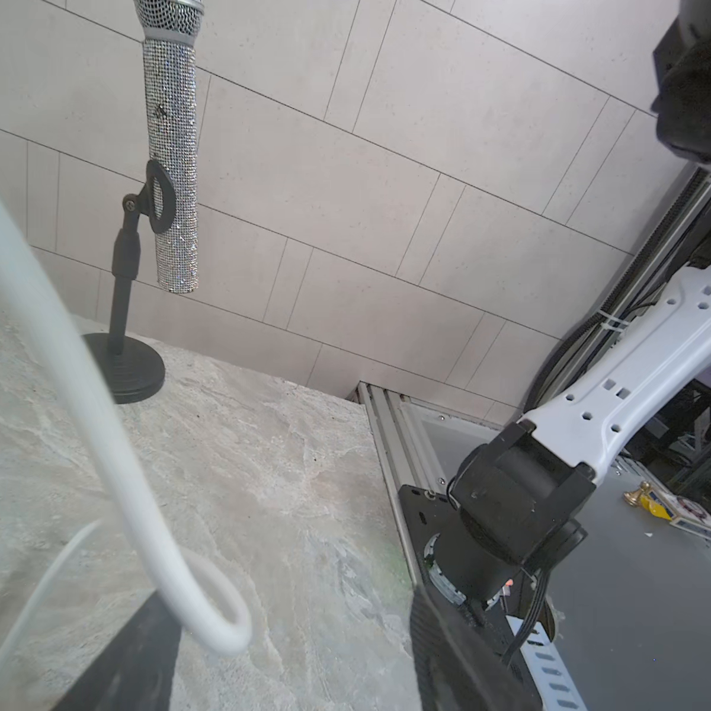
The hand-frame displacement from the fingertips to the microphone at (180, 119) is 94 mm left, 113 mm up and 310 mm forward.
